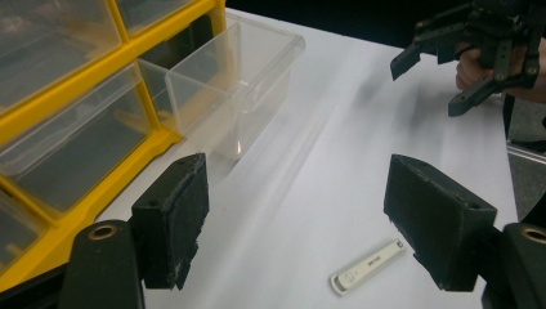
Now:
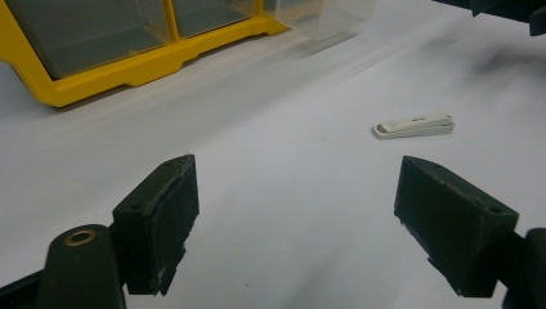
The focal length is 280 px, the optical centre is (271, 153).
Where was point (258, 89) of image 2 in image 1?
hidden
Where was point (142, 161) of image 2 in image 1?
out of view
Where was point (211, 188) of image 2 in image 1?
out of view
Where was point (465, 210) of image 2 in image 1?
on the gripper
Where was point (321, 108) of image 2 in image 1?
[267, 264]
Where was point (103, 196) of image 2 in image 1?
out of view
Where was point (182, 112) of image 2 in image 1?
out of view
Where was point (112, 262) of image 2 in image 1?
on the gripper
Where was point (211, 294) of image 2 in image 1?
out of view
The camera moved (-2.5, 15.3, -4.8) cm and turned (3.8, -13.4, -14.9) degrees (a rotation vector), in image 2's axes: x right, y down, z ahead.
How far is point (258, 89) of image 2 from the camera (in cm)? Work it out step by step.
In image 1: hidden, so can't triangulate
Estimated depth ≈ 28.9 cm
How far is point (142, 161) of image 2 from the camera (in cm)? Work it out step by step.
In image 1: out of view, so can't triangulate
Estimated depth ≈ 21.5 cm
